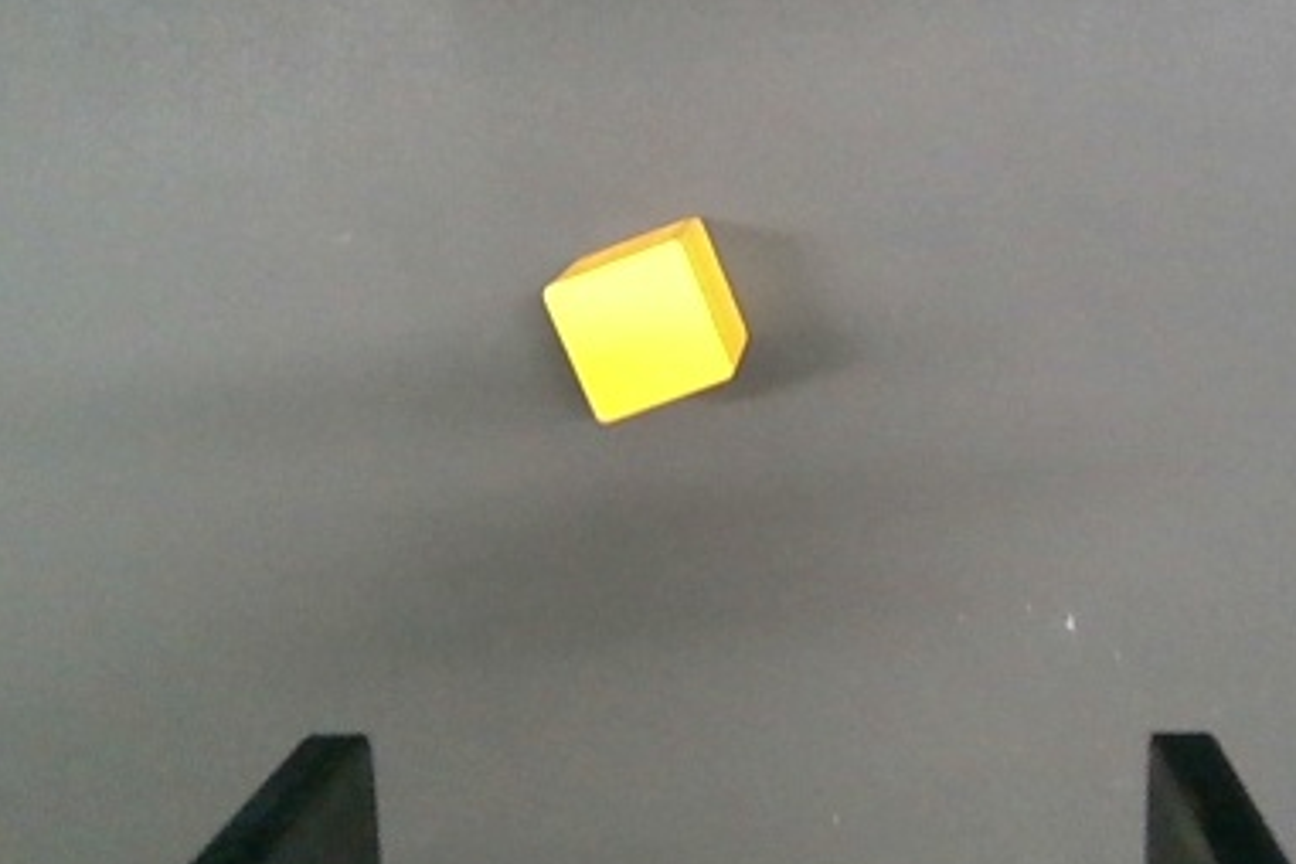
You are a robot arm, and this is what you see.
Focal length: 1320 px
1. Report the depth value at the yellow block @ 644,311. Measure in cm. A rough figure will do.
44
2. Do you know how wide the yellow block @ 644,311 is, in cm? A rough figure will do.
6
